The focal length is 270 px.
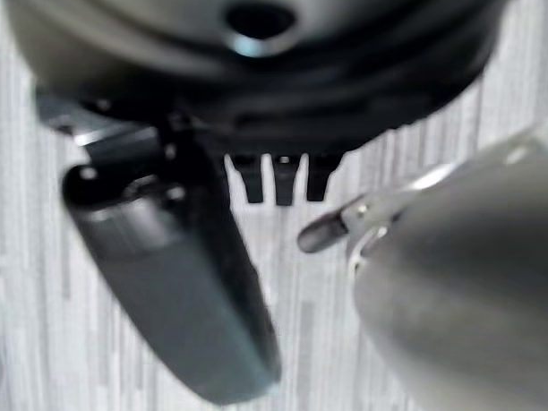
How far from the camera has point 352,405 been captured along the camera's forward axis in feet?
2.058

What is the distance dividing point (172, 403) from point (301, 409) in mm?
310

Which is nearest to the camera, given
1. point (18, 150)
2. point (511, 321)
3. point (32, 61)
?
point (32, 61)

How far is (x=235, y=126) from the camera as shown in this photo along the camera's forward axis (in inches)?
2.54

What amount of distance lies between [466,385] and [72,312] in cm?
76.4

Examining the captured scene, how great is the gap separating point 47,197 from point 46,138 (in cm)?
12.5

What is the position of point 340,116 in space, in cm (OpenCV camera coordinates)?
(1.7, -2.3, 7.1)

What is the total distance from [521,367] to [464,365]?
0.021 meters

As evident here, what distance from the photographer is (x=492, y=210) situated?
0.336 ft

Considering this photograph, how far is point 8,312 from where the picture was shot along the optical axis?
2.025 feet

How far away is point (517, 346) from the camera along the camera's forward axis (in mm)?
76

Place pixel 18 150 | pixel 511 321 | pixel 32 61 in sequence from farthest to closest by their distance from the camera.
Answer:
pixel 18 150 → pixel 511 321 → pixel 32 61

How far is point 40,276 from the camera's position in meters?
0.608

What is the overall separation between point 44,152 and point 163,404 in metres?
0.631

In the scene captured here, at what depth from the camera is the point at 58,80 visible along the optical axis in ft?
0.177

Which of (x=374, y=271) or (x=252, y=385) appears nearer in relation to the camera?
(x=252, y=385)

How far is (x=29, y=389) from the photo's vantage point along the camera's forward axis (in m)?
0.633

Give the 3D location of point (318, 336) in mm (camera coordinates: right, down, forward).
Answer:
(105, 309, 624)

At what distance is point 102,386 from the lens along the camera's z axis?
24.93 inches

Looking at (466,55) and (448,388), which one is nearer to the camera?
(466,55)

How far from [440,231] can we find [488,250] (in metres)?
0.027

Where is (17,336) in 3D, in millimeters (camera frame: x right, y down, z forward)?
(-600, 306, 621)

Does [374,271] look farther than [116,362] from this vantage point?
No
